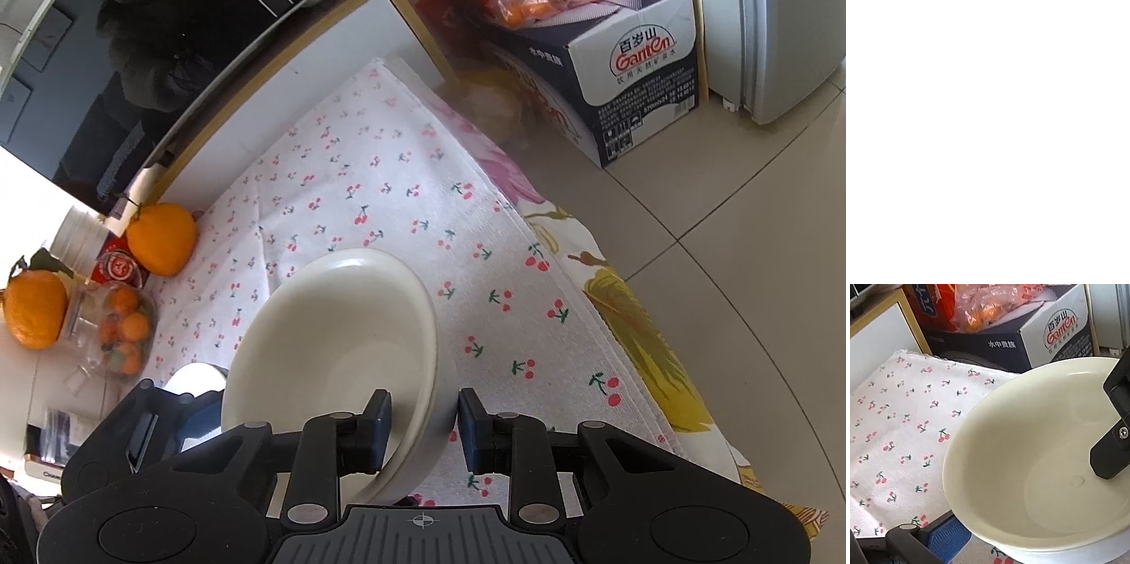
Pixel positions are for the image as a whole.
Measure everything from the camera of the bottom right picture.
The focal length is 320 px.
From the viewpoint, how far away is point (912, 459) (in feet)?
0.965

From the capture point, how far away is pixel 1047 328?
0.614 metres

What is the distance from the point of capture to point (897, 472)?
29.1cm

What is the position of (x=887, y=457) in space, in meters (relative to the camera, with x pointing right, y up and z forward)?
(-0.108, -0.033, 0.311)

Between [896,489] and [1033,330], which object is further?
[1033,330]

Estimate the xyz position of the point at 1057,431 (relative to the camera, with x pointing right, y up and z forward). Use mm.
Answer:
(38, -4, 175)

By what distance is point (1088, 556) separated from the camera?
0.329 ft

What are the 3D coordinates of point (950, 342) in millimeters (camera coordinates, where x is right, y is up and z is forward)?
(-98, 189, 718)

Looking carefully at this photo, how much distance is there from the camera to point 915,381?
397 millimetres

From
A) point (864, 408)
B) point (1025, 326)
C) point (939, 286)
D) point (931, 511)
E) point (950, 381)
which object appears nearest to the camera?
point (931, 511)

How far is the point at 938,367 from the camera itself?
393 mm

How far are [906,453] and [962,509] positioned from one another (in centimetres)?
19.1

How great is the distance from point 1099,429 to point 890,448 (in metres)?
0.231

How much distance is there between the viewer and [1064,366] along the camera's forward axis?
0.558 feet

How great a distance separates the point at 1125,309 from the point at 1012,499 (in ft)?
2.208

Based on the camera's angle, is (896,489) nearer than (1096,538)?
No

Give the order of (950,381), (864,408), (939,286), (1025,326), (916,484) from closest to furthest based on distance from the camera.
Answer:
(916,484) → (950,381) → (864,408) → (1025,326) → (939,286)

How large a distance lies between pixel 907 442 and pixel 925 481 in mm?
63

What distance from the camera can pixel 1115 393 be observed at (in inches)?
3.72

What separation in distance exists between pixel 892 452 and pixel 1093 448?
23.2 cm

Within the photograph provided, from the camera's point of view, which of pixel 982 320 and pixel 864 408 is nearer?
pixel 864 408

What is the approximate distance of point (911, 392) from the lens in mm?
386
